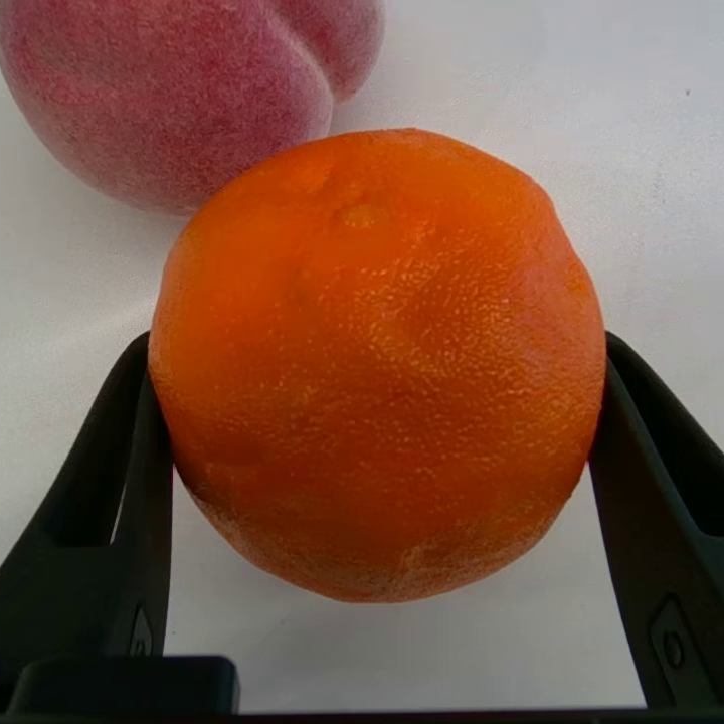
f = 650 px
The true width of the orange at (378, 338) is six centimetres.
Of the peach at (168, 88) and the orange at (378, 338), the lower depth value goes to the orange.
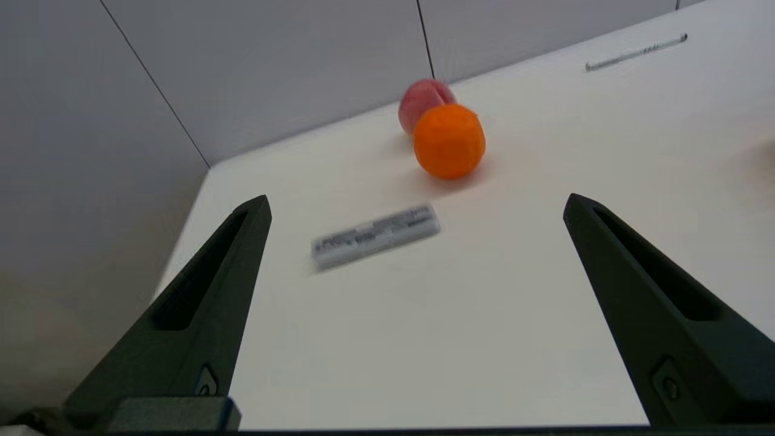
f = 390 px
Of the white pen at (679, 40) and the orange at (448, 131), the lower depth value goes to the orange.
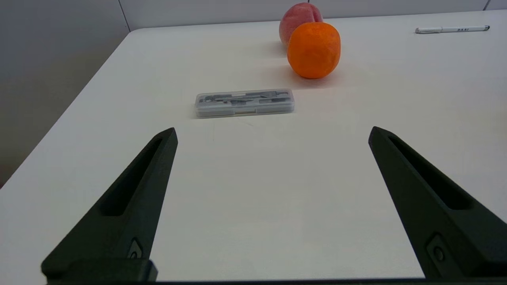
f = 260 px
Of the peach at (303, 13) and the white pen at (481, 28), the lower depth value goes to the peach.
